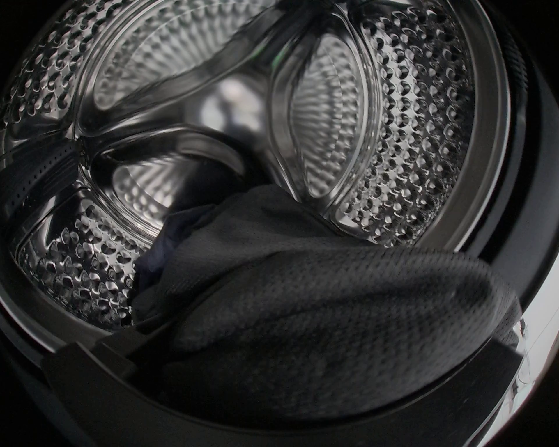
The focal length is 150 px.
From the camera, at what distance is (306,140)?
0.214 m

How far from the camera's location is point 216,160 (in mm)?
186

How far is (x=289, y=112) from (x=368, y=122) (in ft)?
0.562

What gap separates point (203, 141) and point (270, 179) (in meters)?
0.110

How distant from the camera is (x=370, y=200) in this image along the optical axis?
0.812 ft

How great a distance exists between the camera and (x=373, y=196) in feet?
0.799

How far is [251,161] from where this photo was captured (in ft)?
0.658

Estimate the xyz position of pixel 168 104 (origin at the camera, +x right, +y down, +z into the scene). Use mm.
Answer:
(-126, -134, 119)

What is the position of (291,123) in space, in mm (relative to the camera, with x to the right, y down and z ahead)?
(17, -136, 183)

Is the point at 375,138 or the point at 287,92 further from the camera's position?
the point at 375,138

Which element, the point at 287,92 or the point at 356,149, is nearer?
the point at 287,92

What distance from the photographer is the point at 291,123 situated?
18.3 centimetres

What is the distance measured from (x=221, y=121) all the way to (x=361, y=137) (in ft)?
0.819

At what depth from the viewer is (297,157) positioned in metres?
0.221

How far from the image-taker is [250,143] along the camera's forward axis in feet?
0.602

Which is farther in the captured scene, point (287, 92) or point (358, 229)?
point (358, 229)

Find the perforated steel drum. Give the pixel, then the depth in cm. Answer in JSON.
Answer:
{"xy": [396, 116], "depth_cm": 18.1}

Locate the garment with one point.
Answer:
(326, 326)
